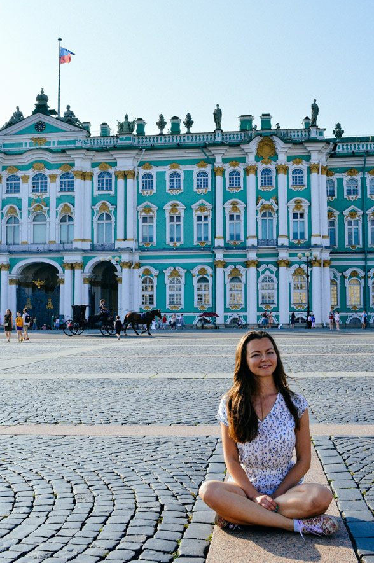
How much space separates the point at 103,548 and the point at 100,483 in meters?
1.46

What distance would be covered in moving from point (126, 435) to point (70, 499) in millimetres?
2334

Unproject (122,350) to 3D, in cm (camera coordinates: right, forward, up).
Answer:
(-223, 2194, -239)

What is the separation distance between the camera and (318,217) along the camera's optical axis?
47902mm

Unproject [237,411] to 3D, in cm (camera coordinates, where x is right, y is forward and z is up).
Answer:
(35, 436, -89)

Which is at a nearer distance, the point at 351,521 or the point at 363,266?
the point at 351,521

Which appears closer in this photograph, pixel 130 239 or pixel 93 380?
pixel 93 380

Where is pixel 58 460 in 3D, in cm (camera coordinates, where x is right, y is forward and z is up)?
(-125, 616, -174)

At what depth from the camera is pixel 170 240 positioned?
4958 cm

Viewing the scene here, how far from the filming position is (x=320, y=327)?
47.0m

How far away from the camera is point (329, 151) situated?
49373 millimetres

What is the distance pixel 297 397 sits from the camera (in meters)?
4.54

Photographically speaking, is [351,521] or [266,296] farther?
[266,296]

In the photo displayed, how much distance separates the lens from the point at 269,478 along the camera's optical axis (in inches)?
175

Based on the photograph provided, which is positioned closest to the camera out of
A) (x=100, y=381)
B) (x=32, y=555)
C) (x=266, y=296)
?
(x=32, y=555)

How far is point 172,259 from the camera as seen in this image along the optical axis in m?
49.4

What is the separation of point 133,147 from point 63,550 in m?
46.9

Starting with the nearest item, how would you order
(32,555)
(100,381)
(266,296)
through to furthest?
(32,555), (100,381), (266,296)

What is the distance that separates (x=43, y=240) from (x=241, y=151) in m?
17.0

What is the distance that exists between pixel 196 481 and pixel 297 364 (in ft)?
35.0

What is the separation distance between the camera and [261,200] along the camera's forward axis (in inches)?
1908

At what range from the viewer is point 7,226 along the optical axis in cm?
5086

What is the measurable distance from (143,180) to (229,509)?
1855 inches
